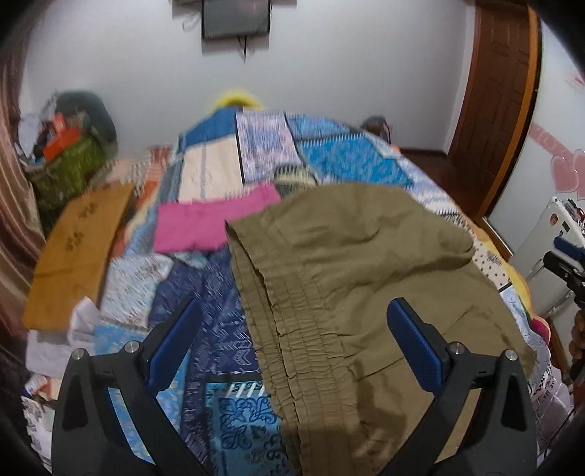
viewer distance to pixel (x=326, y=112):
1468 mm
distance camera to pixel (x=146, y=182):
699 mm
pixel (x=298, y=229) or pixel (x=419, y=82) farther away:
Pixel (x=419, y=82)
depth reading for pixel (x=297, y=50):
1086 mm
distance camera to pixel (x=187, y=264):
346 mm
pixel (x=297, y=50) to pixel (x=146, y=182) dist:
1212 mm
